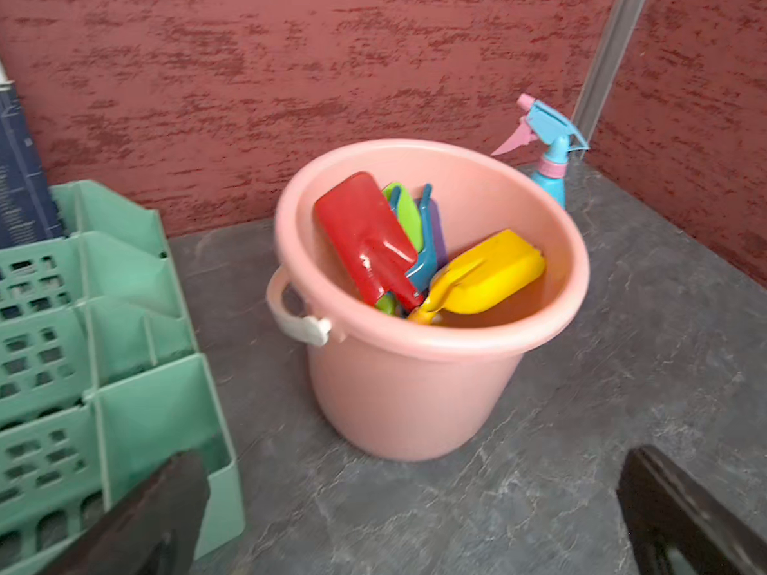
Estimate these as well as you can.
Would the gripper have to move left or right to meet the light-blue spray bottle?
right
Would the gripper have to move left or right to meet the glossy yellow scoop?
right
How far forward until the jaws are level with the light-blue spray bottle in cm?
39.2 centimetres
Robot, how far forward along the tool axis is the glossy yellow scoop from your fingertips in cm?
22.7 centimetres
